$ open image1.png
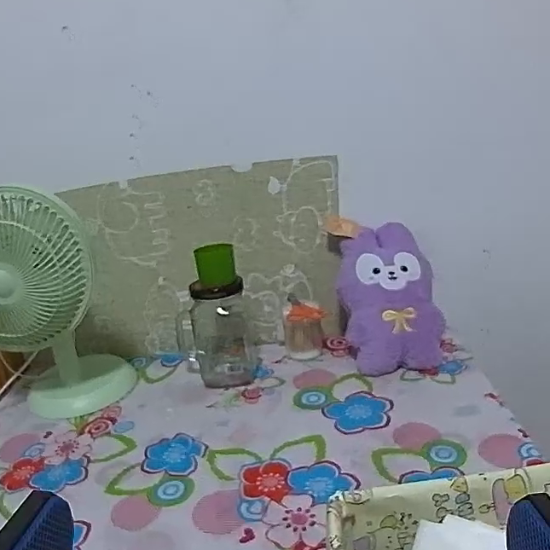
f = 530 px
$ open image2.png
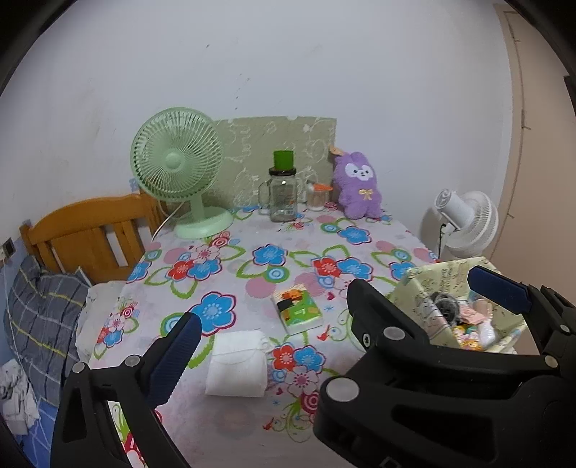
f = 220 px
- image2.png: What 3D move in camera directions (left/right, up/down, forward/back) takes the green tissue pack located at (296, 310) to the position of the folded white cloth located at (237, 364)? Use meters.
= 0.074 to the left, 0.055 down, 0.062 back
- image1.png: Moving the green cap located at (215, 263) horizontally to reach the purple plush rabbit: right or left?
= right
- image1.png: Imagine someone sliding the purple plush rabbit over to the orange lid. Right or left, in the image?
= left
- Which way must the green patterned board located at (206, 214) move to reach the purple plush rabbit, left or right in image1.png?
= right
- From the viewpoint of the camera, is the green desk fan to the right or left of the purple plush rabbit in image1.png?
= left
